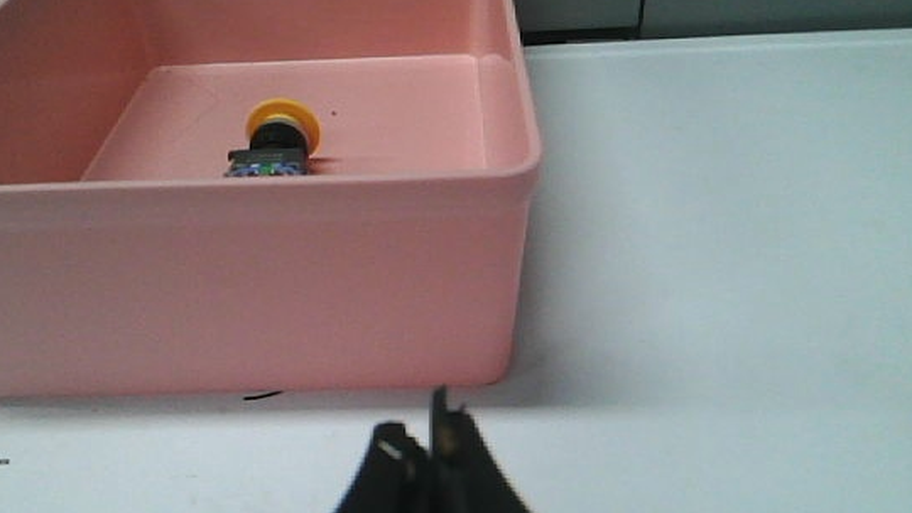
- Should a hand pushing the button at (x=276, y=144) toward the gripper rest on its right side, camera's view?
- no
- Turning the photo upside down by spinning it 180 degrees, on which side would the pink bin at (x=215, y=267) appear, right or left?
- right
